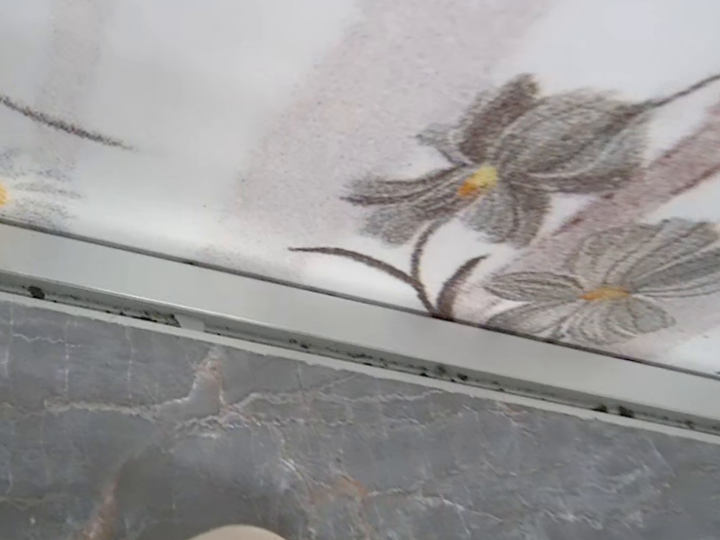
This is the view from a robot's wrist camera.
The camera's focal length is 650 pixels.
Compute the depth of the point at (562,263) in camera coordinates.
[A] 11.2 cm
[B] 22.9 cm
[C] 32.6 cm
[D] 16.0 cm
C

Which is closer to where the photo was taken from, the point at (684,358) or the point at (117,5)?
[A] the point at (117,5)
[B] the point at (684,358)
A

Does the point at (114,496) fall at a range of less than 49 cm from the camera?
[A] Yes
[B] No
A

